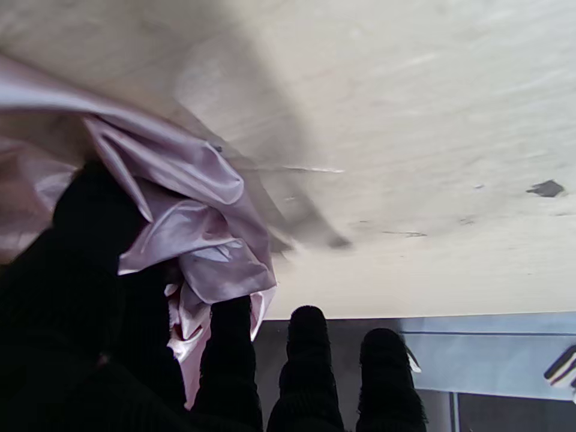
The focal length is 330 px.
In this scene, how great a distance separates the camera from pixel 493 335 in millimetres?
370

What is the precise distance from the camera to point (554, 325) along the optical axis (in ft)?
1.166

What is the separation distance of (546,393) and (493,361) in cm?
4.6

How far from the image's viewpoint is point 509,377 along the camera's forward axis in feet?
1.164

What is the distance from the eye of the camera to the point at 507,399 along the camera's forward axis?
349mm

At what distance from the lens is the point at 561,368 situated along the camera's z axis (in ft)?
1.128

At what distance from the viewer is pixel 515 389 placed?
35.0 cm

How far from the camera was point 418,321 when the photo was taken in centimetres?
39.5

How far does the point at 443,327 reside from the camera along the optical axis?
385 mm

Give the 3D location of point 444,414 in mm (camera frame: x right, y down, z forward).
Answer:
(162, 207, 359)

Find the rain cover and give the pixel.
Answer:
(197, 240)

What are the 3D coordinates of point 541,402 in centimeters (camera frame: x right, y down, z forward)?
(24.0, 17.9, 34.0)
